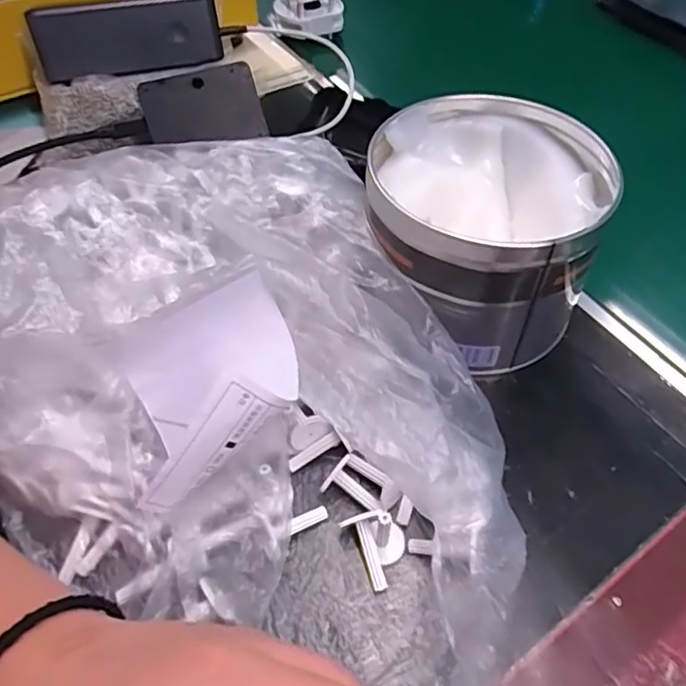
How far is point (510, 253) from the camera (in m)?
0.29
